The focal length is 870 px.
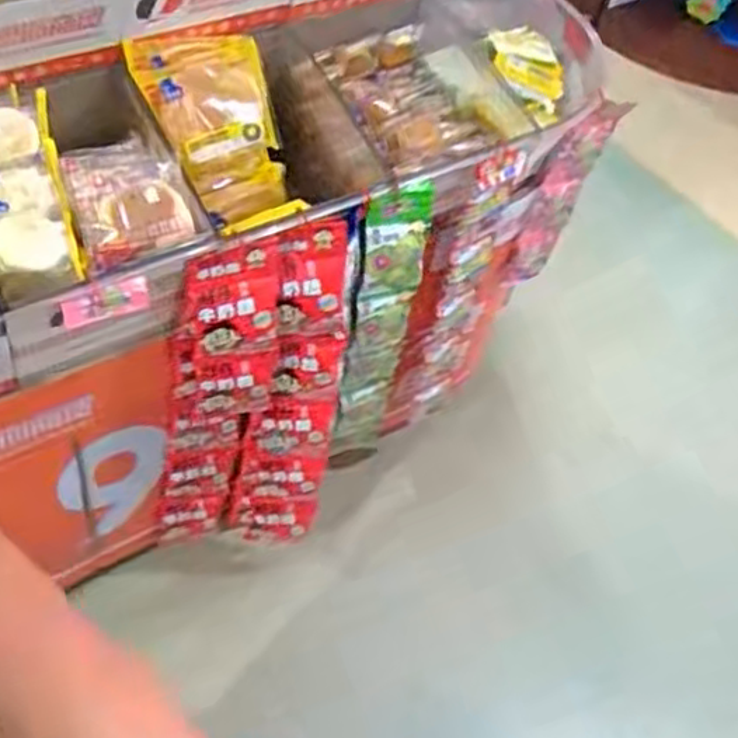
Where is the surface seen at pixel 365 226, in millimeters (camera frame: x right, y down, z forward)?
(-6, -178, 1064)

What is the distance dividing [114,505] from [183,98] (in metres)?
0.617

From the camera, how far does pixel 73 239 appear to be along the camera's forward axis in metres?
0.870

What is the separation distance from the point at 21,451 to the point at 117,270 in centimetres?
34.3

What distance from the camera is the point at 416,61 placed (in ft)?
4.168

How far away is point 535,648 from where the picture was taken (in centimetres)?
212.4

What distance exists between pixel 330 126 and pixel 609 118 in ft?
1.362

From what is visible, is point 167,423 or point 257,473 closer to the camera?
point 167,423

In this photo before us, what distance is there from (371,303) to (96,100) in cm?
43.6

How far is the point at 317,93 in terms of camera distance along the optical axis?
3.870ft

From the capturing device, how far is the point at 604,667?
2.099 m

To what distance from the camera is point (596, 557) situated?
2181 millimetres

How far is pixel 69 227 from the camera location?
869 mm

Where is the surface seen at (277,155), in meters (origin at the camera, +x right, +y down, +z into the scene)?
(-0.121, -0.281, 1.104)

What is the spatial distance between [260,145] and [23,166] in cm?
31.6

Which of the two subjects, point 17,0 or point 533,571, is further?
point 533,571

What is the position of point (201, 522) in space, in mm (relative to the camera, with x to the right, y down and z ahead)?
(-272, 242, 1420)

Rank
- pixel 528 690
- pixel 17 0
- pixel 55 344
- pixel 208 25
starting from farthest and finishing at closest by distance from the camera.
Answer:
pixel 528 690
pixel 208 25
pixel 55 344
pixel 17 0

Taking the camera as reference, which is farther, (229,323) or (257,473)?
(257,473)

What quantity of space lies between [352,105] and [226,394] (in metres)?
0.441

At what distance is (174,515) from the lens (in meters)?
1.389

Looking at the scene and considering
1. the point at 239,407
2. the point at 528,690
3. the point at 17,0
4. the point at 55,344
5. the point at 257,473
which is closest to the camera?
the point at 17,0

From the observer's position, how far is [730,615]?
2.104m
